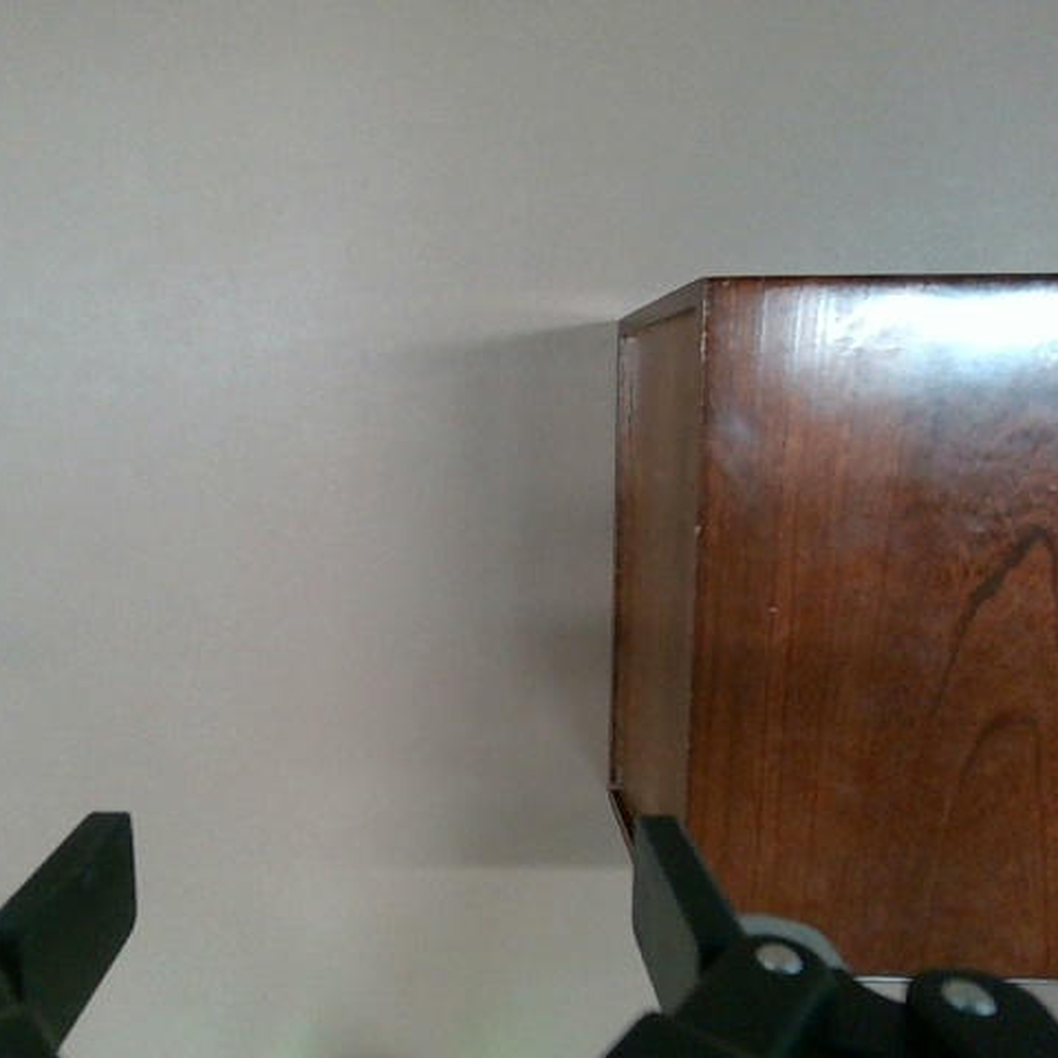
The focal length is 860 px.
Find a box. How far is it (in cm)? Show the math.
Position in the image: (915, 618)
Edges: (871, 278), (871, 973)
Apparent size = 973 - 278 = 695 px
Real size: about 33.8 cm
Depth = focal length * real size / apparent size = 860 * 33.8 / 695 = 41.8 cm
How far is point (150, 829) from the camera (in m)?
0.650
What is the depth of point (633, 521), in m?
0.547
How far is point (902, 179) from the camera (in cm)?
56.3
